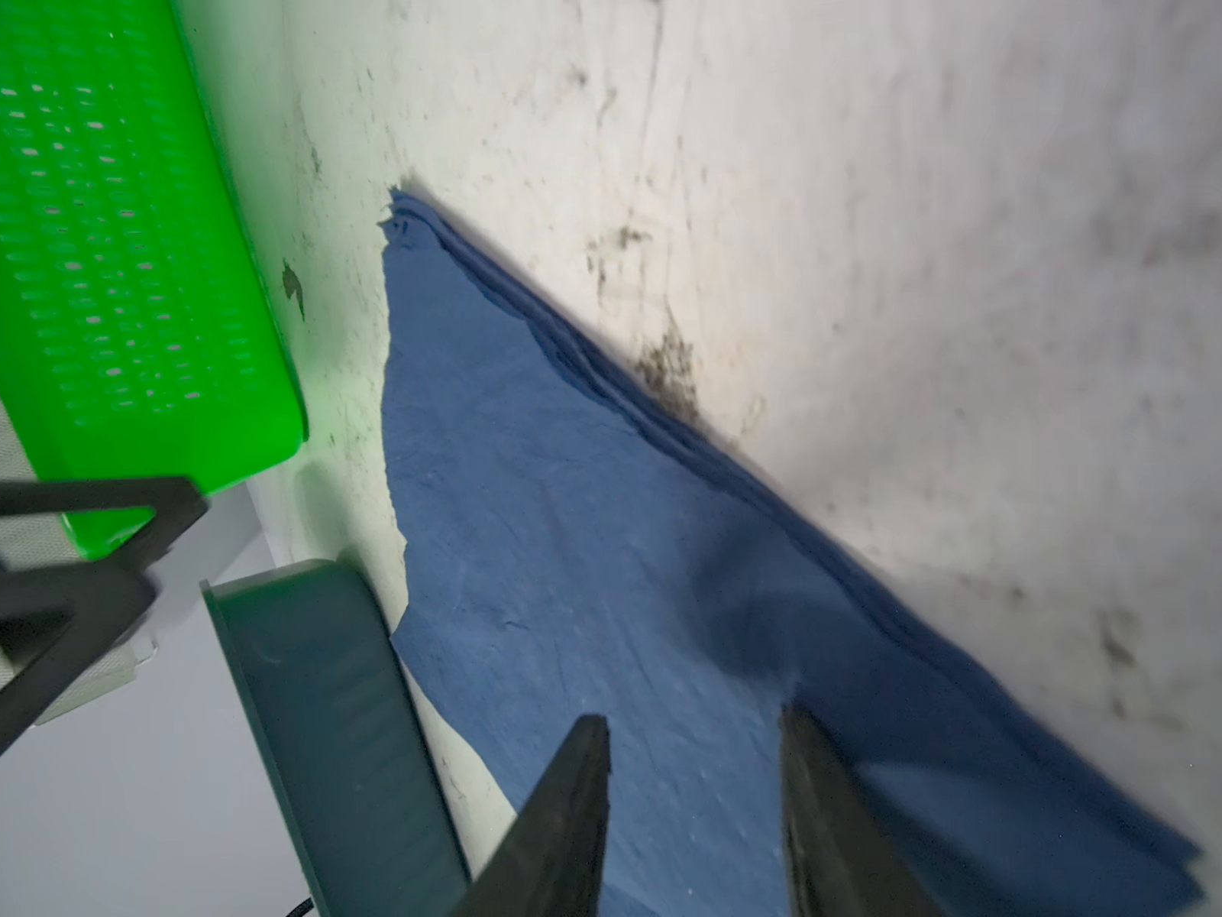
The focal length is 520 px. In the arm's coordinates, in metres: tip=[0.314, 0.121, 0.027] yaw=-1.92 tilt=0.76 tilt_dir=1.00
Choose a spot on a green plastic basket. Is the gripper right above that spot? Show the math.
Green plastic basket: pixel (119, 319)
Spot straight below the gripper: (727, 696)
Error right in the image ≈ -0.301 m
Error up in the image ≈ 0.057 m
Image right, in the arm's axes = (cos(yaw), sin(yaw)) = (cos(-1.92), sin(-1.92)) = (-0.342, -0.940)
Image up, in the arm's axes = (-sin(yaw), cos(yaw)) = (0.940, -0.342)
Move = error right * image right + error up * image up = -0.301 * (-0.342, -0.940) + 0.057 * (0.940, -0.342) = (0.157, 0.263) m
Target = tip + move = (0.314, 0.121) + (0.157, 0.263) = (0.471, 0.384) m
Length of the move = sqrt(0.157^2 + 0.263^2) = 0.306 m
Lined up (within 0.02 m)? 0.306 >= 0.02, so no
